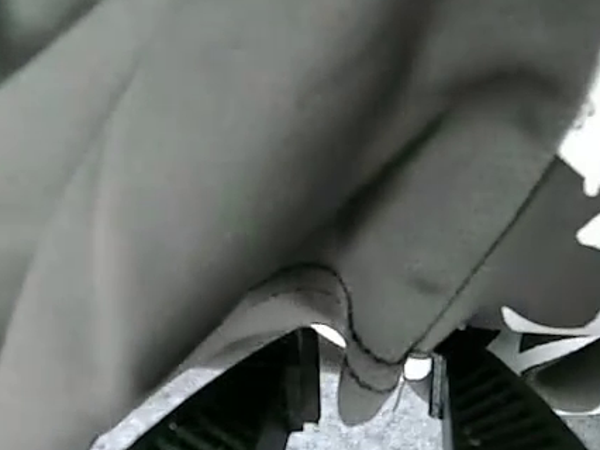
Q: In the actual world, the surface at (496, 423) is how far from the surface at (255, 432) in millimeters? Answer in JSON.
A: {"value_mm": 44}
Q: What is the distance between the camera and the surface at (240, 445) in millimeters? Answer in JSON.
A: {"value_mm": 112}
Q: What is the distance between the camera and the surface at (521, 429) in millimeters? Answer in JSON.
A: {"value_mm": 112}
